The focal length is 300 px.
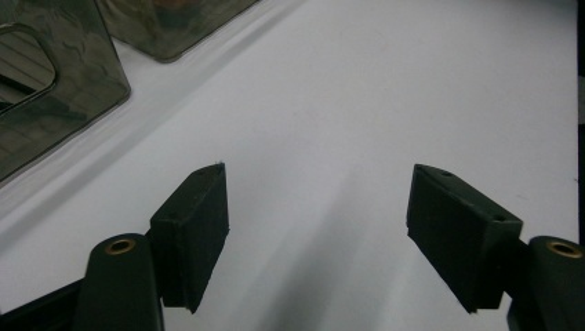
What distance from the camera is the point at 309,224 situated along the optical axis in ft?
0.50

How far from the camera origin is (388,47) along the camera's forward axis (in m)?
0.25

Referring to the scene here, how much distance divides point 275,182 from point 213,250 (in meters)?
0.08

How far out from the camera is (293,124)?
0.621 feet

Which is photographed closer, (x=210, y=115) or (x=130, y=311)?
(x=130, y=311)

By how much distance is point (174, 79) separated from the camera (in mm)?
202

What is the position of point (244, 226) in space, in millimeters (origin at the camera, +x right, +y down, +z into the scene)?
(-24, 30, 147)

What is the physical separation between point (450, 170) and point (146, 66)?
8.28 inches

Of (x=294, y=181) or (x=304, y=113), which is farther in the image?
(x=304, y=113)

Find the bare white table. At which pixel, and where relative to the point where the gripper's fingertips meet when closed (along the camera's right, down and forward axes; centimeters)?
(359, 104), offset (3.6, -5.0, 9.3)

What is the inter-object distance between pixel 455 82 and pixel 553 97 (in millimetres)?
77

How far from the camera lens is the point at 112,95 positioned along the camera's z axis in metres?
0.17

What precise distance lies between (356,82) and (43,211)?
201 mm

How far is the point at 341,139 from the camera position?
18.6cm

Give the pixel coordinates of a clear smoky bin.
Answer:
(48,88)

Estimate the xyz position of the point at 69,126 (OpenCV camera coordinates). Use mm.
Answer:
(-120, -21, 160)

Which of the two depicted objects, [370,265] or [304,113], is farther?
[304,113]

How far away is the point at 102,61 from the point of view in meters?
0.16

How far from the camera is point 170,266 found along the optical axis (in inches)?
2.67
